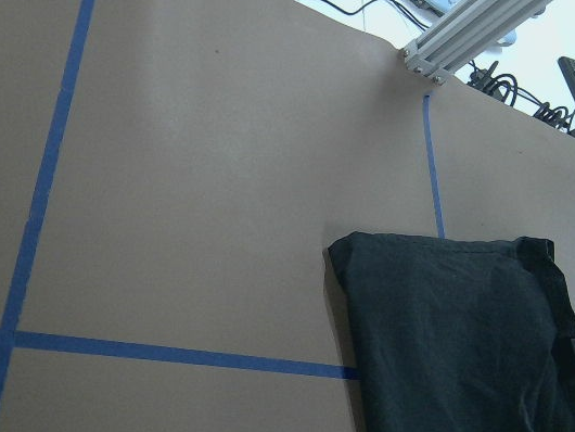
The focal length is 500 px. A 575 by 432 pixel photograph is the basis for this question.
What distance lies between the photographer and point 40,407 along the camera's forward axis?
0.302m

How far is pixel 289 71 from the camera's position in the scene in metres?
0.523

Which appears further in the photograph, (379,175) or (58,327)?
(379,175)

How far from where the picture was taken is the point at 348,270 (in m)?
0.445

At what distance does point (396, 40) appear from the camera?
2.765 feet

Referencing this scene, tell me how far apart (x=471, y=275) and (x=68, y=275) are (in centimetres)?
40.2

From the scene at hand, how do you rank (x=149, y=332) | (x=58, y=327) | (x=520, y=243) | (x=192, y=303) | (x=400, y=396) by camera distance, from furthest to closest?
(x=520, y=243) > (x=400, y=396) > (x=192, y=303) > (x=149, y=332) > (x=58, y=327)

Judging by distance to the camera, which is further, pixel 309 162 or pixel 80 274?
pixel 309 162

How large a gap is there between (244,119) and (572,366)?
45.5cm

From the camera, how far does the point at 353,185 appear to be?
51.2 centimetres

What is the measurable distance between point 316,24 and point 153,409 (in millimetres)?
439

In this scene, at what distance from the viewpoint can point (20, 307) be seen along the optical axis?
31.5 cm

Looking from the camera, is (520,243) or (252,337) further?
(520,243)

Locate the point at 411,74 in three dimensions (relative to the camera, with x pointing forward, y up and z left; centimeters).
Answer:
(63.6, 17.8, -15.6)

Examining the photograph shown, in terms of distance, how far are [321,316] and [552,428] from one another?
0.989ft

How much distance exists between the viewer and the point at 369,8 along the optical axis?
2.739ft

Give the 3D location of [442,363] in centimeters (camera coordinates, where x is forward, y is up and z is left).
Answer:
(47.7, -13.7, -14.4)

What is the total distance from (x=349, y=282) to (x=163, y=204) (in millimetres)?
173

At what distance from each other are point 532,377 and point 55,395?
46.8cm

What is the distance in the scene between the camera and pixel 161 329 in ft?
1.172

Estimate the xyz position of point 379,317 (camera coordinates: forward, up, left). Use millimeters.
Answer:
(444, -89, -80)

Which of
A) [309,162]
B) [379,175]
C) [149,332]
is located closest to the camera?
[149,332]

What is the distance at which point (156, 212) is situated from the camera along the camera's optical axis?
1.273 ft
